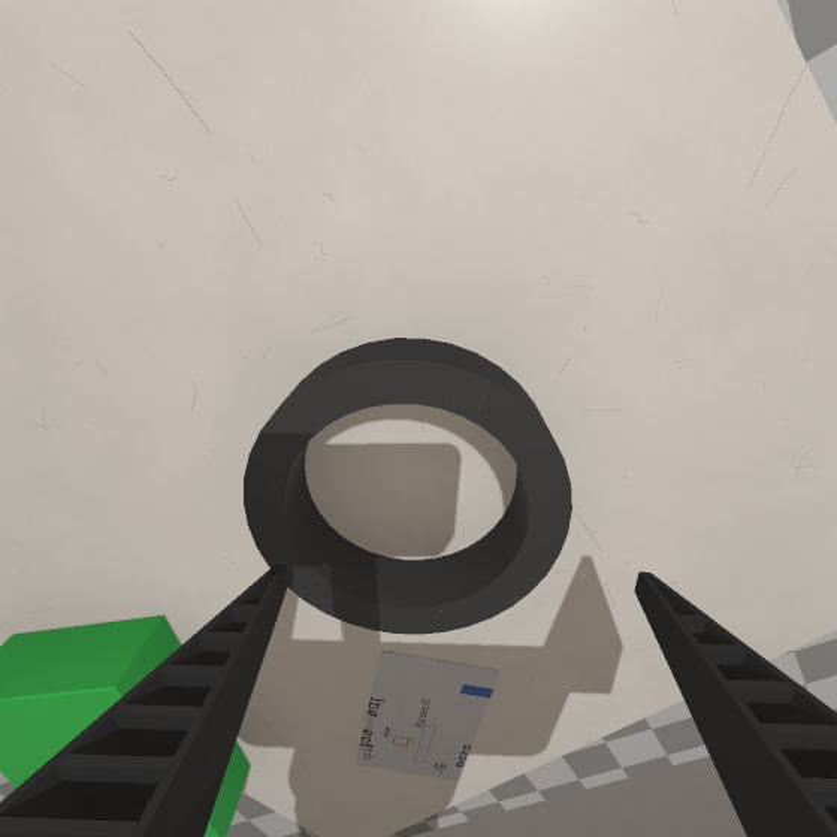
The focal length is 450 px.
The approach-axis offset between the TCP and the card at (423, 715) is 3.3 centimeters.
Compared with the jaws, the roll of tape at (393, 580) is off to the left.
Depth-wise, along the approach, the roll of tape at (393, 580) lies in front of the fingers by 2.1 centimeters.
